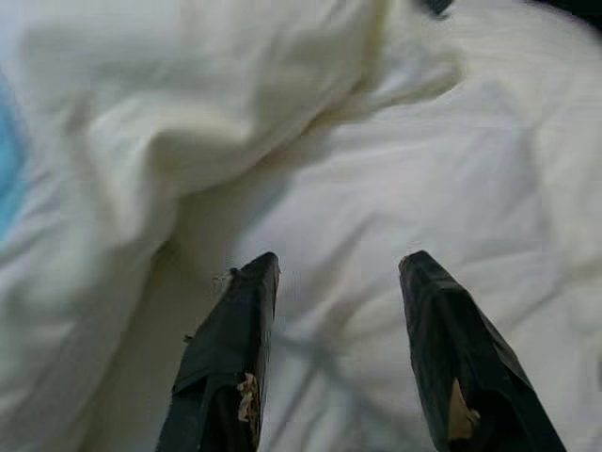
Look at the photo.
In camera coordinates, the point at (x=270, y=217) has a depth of 17.3 centimeters.
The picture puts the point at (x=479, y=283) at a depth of 17.0 centimeters.
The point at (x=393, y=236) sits 17.6 centimeters from the camera.
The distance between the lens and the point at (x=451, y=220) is 18.1 centimeters.
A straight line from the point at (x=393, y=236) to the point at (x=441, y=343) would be 10.2 centimeters long.
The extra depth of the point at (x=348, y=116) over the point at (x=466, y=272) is 4.5 centimeters.
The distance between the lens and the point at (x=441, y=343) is 7.7 centimeters.
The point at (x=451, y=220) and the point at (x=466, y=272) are 2.5 centimeters apart.
